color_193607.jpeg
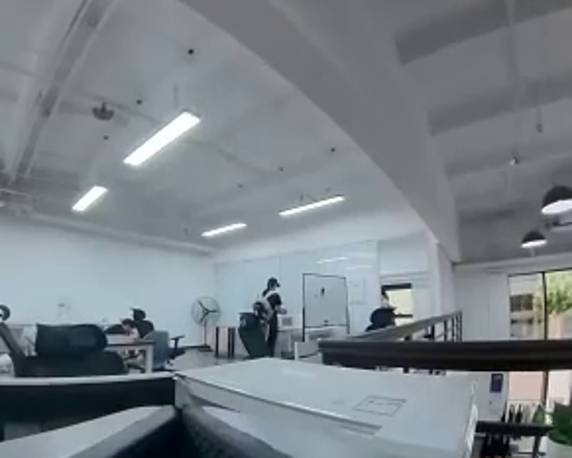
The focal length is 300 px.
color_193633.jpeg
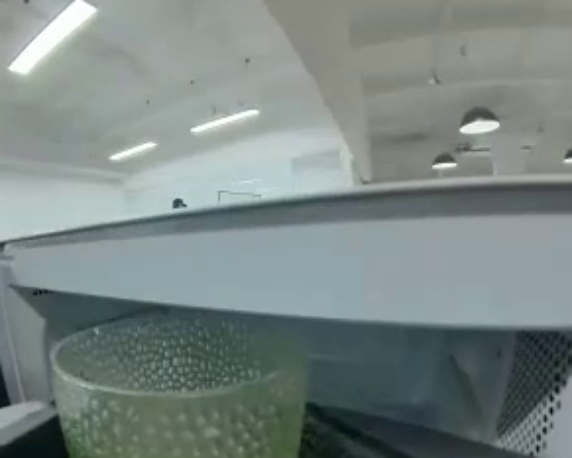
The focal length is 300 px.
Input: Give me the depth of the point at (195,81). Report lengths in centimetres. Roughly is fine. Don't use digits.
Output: five hundred thirty-one centimetres
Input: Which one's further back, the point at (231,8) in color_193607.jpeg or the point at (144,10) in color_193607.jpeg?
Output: the point at (144,10) in color_193607.jpeg
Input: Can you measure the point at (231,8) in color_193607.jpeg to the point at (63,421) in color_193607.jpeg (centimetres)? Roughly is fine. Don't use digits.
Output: one hundred forty-four centimetres
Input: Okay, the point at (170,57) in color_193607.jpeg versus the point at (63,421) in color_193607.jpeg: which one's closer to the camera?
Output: the point at (63,421) in color_193607.jpeg
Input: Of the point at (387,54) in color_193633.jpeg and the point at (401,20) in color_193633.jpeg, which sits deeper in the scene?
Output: the point at (387,54) in color_193633.jpeg
